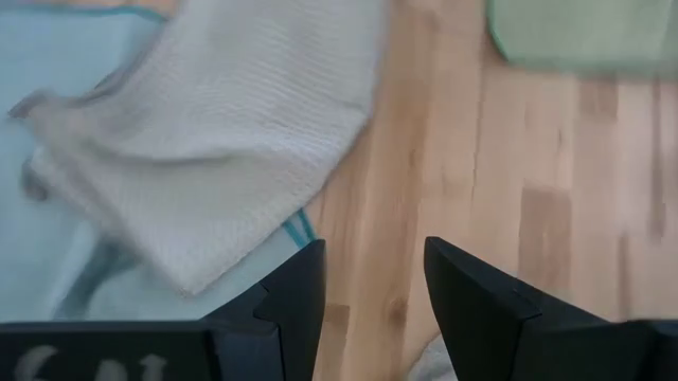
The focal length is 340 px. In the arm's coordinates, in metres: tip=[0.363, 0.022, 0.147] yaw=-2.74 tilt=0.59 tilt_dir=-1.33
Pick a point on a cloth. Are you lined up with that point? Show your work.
Cloth: pixel (198, 147)
Spot straight below the gripper: (336, 265)
Gap right in the image ≈ -0.106 m
Gap up in the image ≈ 0.087 m
Image right, in the arm's axes = (cos(yaw), sin(yaw)) = (cos(-2.74), sin(-2.74)) = (-0.920, -0.391)
Image up, in the arm's axes = (-sin(yaw), cos(yaw)) = (0.391, -0.920)
Move = gap right * image right + gap up * image up = -0.106 * (-0.920, -0.391) + 0.087 * (0.391, -0.920) = (0.132, -0.039) m
Target = tip + move = (0.363, 0.022) + (0.132, -0.039) = (0.495, -0.017) m
Length of the move = sqrt(0.132^2 + (-0.039)^2) = 0.138 m
Lined up (within 0.02 m)? 0.138 >= 0.02, so no
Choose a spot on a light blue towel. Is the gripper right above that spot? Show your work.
Light blue towel: pixel (74, 278)
Spot straight below the gripper: (336, 265)
Gap right in the image ≈ -0.182 m
Gap up in the image ≈ -0.010 m
Image right, in the arm's axes = (cos(yaw), sin(yaw)) = (cos(-2.74), sin(-2.74)) = (-0.920, -0.391)
Image up, in the arm's axes = (-sin(yaw), cos(yaw)) = (0.391, -0.920)
Move = gap right * image right + gap up * image up = -0.182 * (-0.920, -0.391) + (-0.010) * (0.391, -0.920) = (0.164, 0.080) m
Target = tip + move = (0.363, 0.022) + (0.164, 0.080) = (0.527, 0.102) m
Length of the move = sqrt(0.164^2 + 0.080^2) = 0.182 m
Lined up (within 0.02 m)? 0.182 >= 0.02, so no
